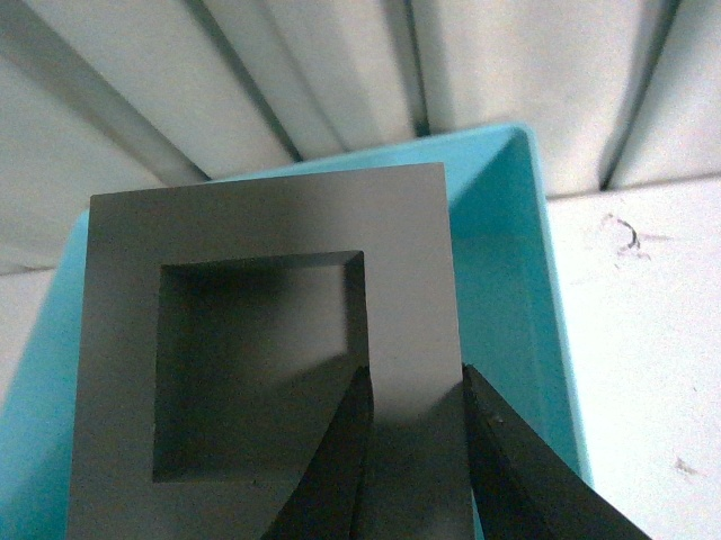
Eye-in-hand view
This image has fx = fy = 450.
How much deeper does the spot at 52,386 sit in the image than the spot at 306,204?
It's 19.5 centimetres deeper.

How far is the spot at 540,240 from where the picture was taken?
21.4 centimetres, roughly.

Could you estimate how far the spot at 575,398 is from the camera?
17.3 centimetres from the camera.

Depth order question: does the spot at 570,249 come after the spot at 239,500 going away from the camera?
yes

How much distance separates the camera from the spot at 635,439?
It's roughly 24.8 centimetres from the lens.

What's the spatial distance between the spot at 52,386 and the spot at 635,439?
Roughly 36.2 centimetres in a straight line.

